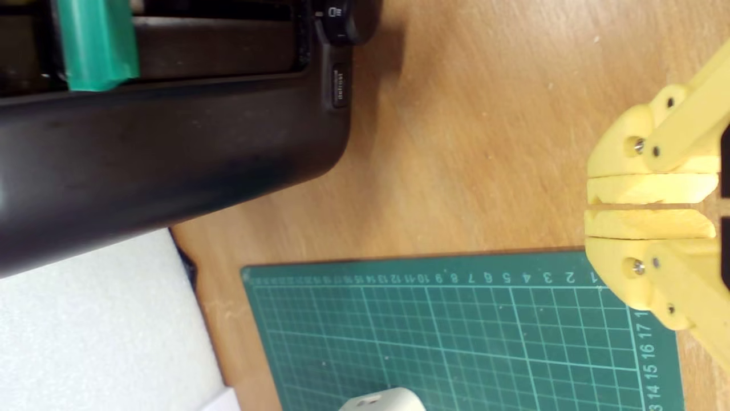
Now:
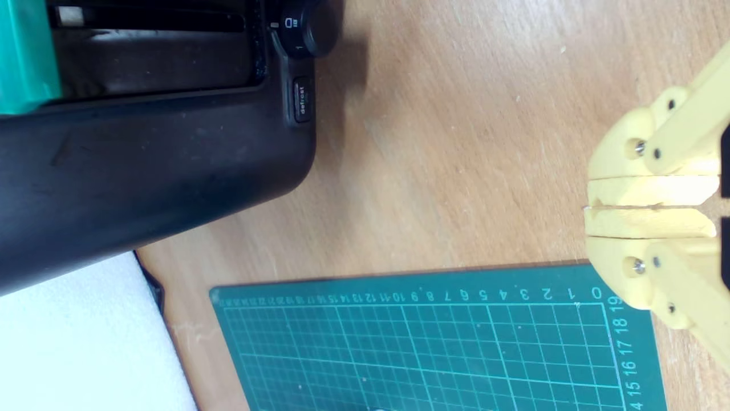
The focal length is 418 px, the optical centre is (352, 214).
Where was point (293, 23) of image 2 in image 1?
[336, 12]
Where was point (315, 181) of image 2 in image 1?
[346, 165]
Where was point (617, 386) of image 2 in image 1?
[635, 368]
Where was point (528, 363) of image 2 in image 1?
[548, 345]
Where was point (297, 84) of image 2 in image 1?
[337, 71]
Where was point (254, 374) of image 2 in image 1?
[280, 350]
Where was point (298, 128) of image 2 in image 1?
[335, 113]
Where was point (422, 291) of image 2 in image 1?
[447, 273]
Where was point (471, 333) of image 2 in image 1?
[493, 314]
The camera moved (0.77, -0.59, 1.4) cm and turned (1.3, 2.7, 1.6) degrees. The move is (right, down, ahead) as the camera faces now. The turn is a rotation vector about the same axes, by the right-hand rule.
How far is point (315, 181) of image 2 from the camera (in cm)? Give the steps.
In image 1: (346, 165)
Lens distortion: small
Without the rotation = (346, 165) rotated by (-1.3, -2.7, -1.6) degrees = (325, 175)
Disparity in x = 325 - 315 = 10 px
Pixels from centre = 325 - 352 = -27 px
Depth = (focal length × move right - pixels from centre × move ahead) / disparity = (418 × 0.77 - (-27) × 1.4) / 10 = (321.86 - (-37.8)) / 10 = 359.66 / 10 = 36.0 cm
